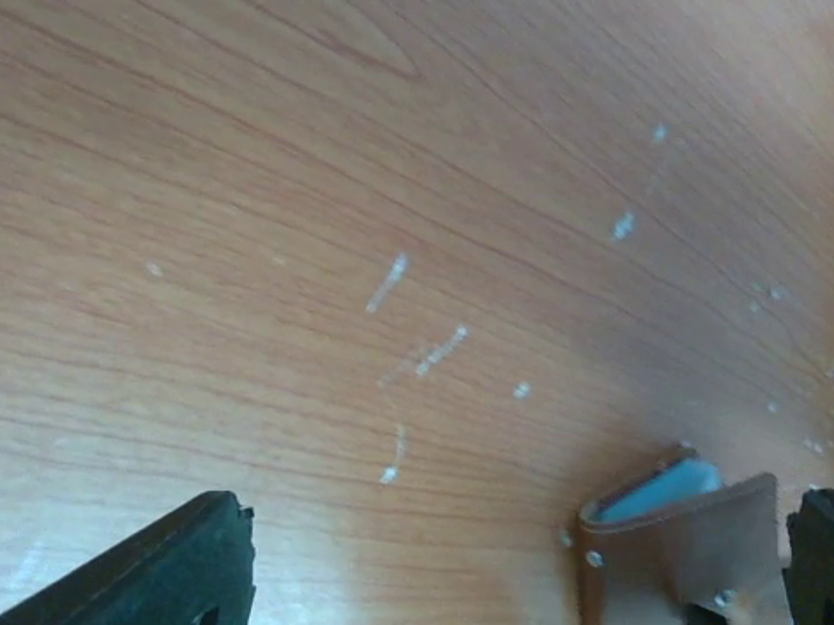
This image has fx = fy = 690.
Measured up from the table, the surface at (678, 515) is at 0.027m.
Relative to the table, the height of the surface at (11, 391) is 0.000m.
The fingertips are 0.111m off the table.
